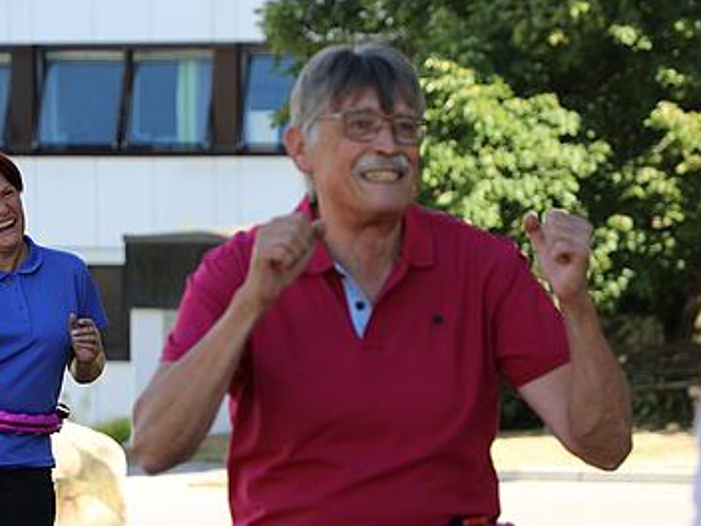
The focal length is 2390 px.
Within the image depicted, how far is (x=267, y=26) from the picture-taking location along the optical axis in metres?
33.3

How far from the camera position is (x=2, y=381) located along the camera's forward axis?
831cm

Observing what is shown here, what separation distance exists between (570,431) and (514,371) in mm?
166

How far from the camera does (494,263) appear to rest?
4.80 metres

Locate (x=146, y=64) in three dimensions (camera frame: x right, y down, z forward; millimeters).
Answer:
(-3243, -3149, 38054)

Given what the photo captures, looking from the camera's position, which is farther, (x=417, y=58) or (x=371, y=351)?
(x=417, y=58)

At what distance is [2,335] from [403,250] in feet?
12.6

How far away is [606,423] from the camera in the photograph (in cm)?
476

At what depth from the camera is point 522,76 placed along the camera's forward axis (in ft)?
103

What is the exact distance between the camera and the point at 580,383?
15.6 feet

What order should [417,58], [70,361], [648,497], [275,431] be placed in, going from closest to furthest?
[275,431]
[70,361]
[648,497]
[417,58]

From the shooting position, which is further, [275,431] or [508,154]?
[508,154]

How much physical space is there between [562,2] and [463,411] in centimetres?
2580

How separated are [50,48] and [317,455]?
1346 inches

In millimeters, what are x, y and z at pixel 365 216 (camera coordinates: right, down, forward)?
(29, -92, 4722)

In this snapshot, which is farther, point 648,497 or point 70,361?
point 648,497

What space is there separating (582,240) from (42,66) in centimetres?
3398

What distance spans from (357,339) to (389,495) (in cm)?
31

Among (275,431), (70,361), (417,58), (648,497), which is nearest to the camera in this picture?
(275,431)

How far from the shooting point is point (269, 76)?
124 ft

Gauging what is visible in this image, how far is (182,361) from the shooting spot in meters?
4.46

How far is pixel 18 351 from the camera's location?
836 cm

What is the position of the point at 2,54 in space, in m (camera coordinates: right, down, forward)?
(-5.58, -3.35, 38.40)
